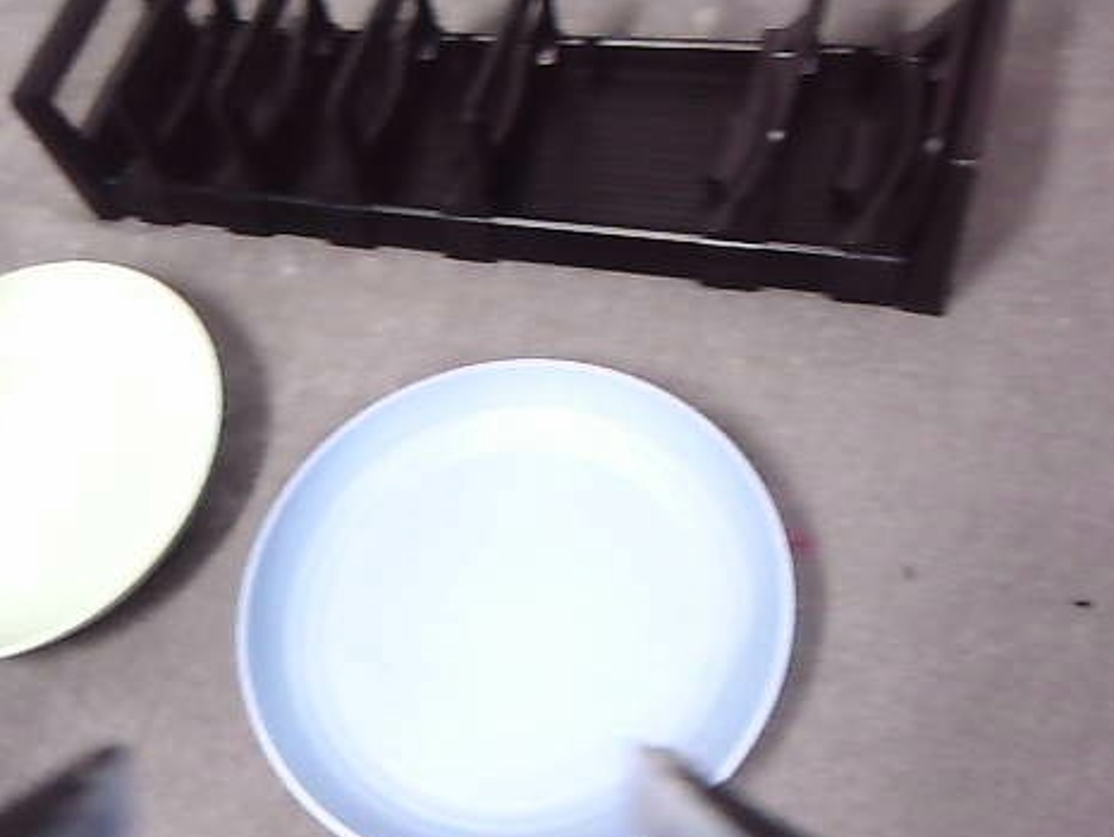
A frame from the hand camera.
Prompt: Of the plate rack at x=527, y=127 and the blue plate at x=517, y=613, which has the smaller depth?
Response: The blue plate is closest.

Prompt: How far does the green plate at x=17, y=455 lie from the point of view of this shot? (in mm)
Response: It's about 503 millimetres away.

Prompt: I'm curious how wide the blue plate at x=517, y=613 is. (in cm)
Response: Something like 20.1 centimetres.

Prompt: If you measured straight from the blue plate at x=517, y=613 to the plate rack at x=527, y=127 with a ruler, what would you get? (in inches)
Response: The distance is about 9.1 inches.

